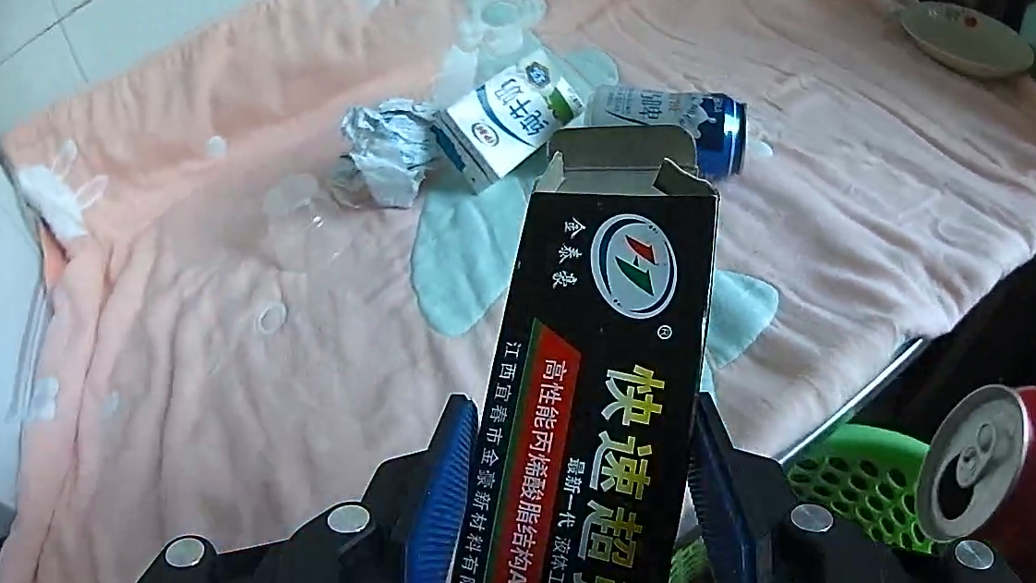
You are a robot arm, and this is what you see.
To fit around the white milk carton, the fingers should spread 2.5 inches.
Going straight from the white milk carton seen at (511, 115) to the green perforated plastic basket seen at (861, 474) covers 14.1 inches.
